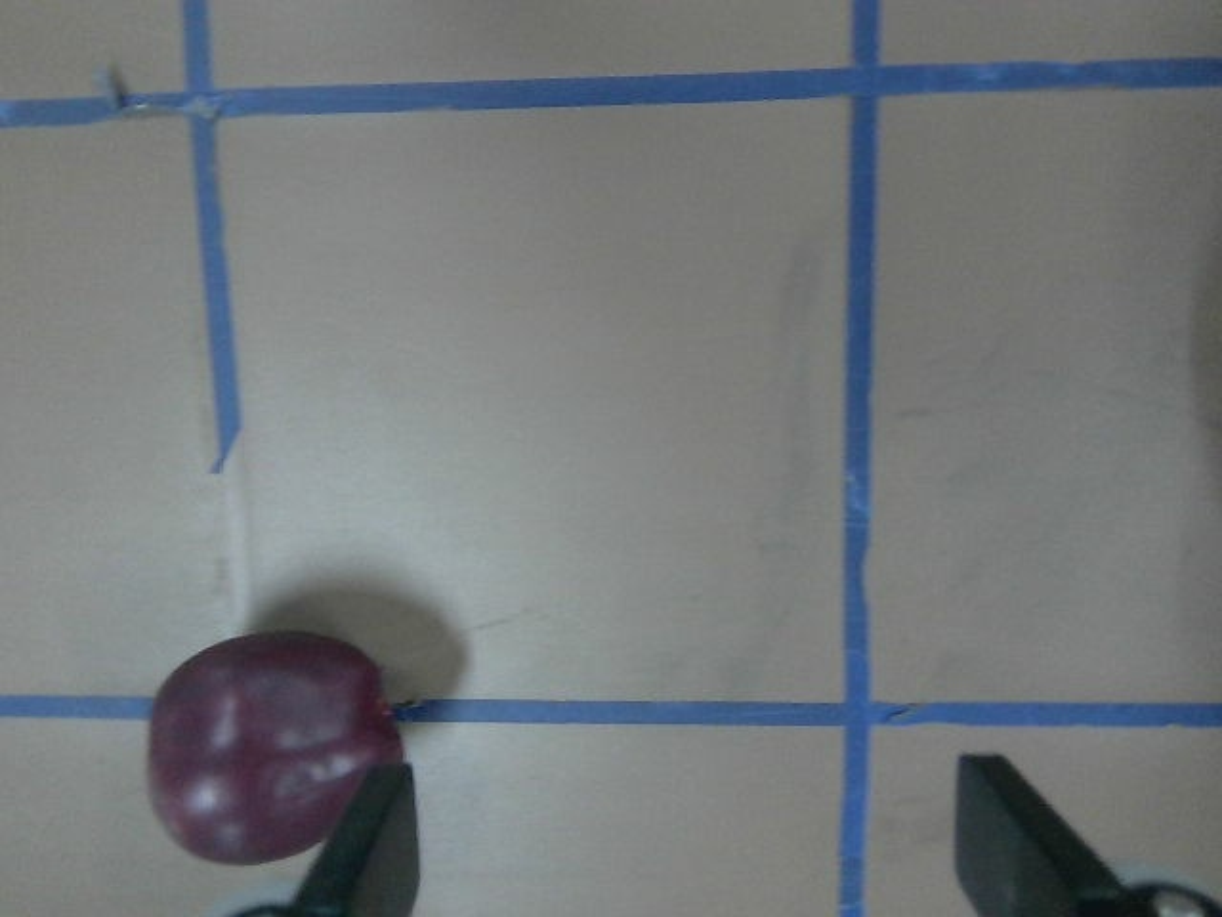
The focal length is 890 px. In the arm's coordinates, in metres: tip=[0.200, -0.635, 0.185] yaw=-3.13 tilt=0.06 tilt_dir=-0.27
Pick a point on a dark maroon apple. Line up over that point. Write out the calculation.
Dark maroon apple: pixel (270, 726)
Where the gripper would land: (675, 562)
Gap right in the picture ~ -0.142 m
Gap up in the picture ~ -0.046 m
Picture right, in the arm's axes = (cos(yaw), sin(yaw)) = (cos(-3.13), sin(-3.13)) = (-1.000, -0.012)
Picture up, in the arm's axes = (-sin(yaw), cos(yaw)) = (0.012, -1.000)
Move = gap right * picture right + gap up * picture up = -0.142 * (-1.000, -0.012) + (-0.046) * (0.012, -1.000) = (0.141, 0.048) m
Goal = tip + move = (0.200, -0.635) + (0.141, 0.048) = (0.341, -0.587) m
Length of the move = sqrt(0.141**2 + 0.048**2) = 0.149 m
Already lined up (within 0.02 m)? 0.149 >= 0.02, so no
